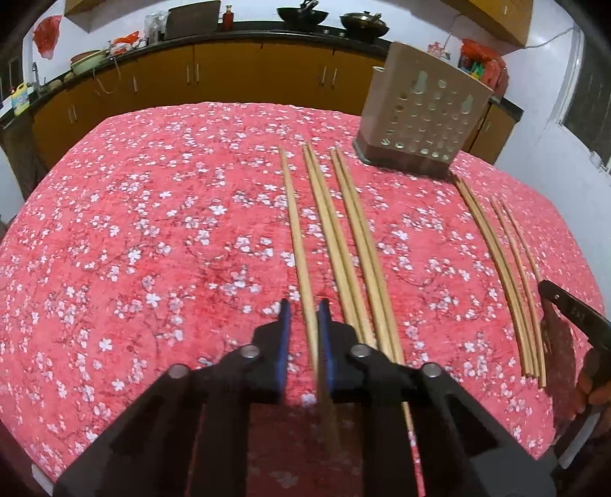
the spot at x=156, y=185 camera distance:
17.3 cm.
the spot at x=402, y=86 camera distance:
16.4 cm.
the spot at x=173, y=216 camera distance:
15.5 cm.
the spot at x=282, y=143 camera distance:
23.9 cm.
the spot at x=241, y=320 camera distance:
11.8 cm.
